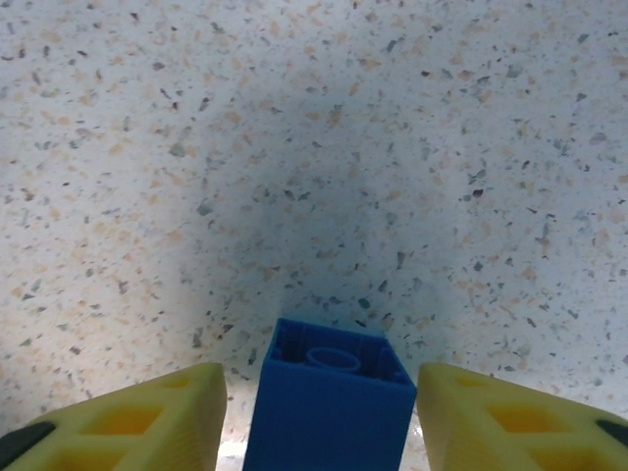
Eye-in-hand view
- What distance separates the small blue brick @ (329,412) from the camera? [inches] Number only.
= 3.0
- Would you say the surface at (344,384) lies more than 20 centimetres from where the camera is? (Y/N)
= N
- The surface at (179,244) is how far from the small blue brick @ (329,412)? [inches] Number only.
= 2.4
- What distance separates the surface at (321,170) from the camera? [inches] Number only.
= 4.1
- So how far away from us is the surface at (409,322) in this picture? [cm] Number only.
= 10.7
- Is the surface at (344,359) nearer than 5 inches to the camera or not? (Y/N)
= Y
